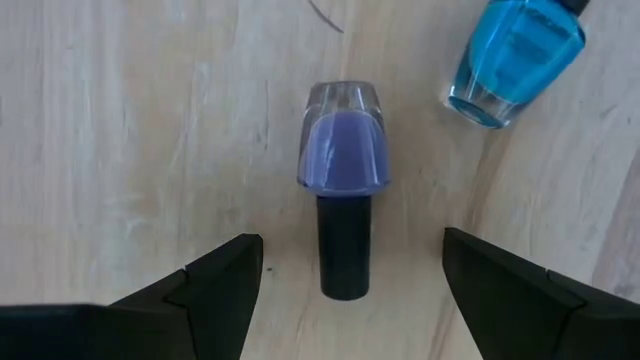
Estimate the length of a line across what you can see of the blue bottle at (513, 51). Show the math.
Physical size: about 2.3 cm
Opposite edges: (474, 31), (558, 75)
Size in the image = sqrt((558 - 474)^2 + (75 - 31)^2) = 95 px
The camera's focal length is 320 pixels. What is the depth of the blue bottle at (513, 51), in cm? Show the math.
Distance = focal length * physical size / size in the image = 320 * 2.3 / 95 = 7.7 cm
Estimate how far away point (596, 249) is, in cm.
10.2
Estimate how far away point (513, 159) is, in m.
0.097
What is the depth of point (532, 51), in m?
0.076
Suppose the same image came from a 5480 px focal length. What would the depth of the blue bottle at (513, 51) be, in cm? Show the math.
Distance = focal length * physical size / size in the image = 5480 * 2.3 / 95 = 132.7 cm
